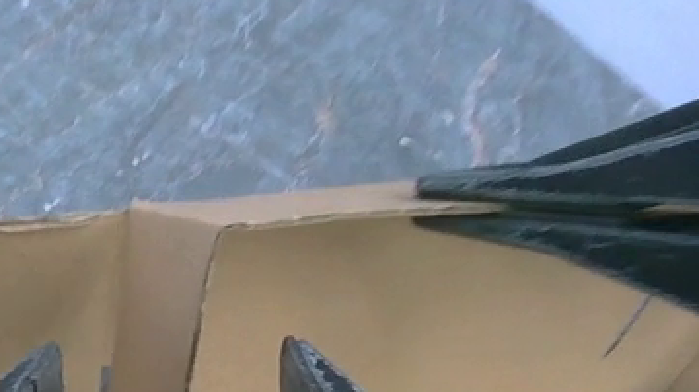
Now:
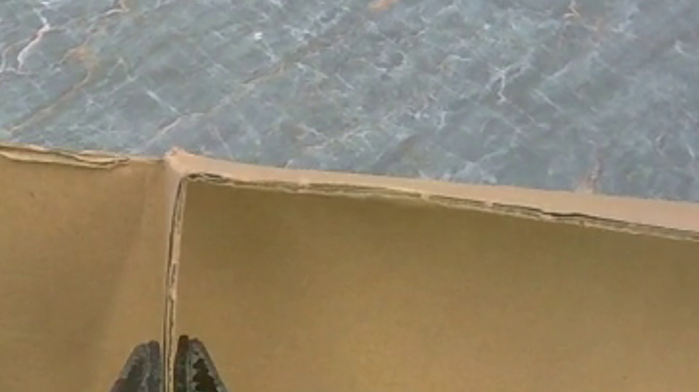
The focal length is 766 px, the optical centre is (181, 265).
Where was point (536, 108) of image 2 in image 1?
[277, 48]
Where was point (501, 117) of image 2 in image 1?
[250, 60]
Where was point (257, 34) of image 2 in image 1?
[25, 1]
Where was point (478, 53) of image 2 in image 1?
[223, 4]
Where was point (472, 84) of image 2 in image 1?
[222, 33]
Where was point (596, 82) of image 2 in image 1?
[321, 22]
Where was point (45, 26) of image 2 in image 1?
out of view
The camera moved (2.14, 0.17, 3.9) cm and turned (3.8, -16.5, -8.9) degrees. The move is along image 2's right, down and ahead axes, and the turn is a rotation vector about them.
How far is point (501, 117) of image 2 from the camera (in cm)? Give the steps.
Match in image 1: (250, 60)
Lens distortion: small
Without the rotation = (250, 60) rotated by (-3.8, 16.5, 8.9) degrees = (511, 132)
Disparity in y = 132 − 117 = 15 px
Pixels from centre = 132 − 265 = -133 px
Depth = (focal length × move down − pixels from centre × move ahead) / disparity = (766 × 0.17 − (-133) × 3.9) / 15 = (130.22 − (-518.7)) / 15 = 648.92 / 15 = 43.3 cm
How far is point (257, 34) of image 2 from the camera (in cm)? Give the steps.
Match in image 1: (25, 1)
Lens distortion: small
Without the rotation = (25, 1) rotated by (-3.8, 16.5, 8.9) degrees = (285, 56)
Disparity in x = 285 − 257 = 28 px
Pixels from centre = 285 − 181 = 104 px
Depth = (focal length × move right − pixels from centre × move ahead) / disparity = (766 × 2.14 − 104 × 3.9) / 28 = (1639.24 − 405.6) / 28 = 1233.64 / 28 = 44.1 cm
